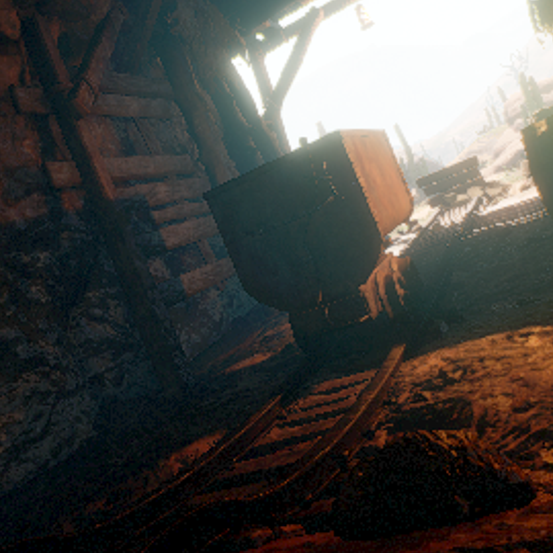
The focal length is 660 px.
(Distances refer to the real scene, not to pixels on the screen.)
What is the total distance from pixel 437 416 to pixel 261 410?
122 centimetres

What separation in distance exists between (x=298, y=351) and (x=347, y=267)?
187 centimetres

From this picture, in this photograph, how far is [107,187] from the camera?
5747mm

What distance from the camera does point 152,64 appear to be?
27.6 ft

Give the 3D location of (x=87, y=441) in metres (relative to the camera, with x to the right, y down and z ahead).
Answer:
(-1.67, 1.44, 5.62)

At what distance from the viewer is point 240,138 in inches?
390

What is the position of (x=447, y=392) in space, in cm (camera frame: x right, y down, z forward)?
(73, 51, 301)

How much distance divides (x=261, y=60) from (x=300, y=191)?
886cm

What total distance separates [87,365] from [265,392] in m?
2.52

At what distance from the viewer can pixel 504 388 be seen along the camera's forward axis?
9.28ft

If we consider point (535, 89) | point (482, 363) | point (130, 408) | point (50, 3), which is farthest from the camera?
point (535, 89)

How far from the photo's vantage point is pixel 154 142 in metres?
7.34

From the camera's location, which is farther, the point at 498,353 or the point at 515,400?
the point at 498,353

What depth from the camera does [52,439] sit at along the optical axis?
17.7 feet

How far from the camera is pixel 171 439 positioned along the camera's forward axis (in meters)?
3.92

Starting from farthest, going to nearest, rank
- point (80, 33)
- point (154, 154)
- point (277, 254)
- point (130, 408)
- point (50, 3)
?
1. point (154, 154)
2. point (80, 33)
3. point (130, 408)
4. point (50, 3)
5. point (277, 254)

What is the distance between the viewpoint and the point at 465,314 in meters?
5.09

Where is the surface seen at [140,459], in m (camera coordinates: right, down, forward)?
(-0.80, 1.06, 3.75)

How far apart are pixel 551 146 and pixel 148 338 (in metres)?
3.53

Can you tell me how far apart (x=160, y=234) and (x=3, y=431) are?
2.51 m

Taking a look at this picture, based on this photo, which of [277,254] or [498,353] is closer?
[498,353]

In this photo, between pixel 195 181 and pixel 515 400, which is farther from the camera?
pixel 195 181

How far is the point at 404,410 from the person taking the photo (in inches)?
119
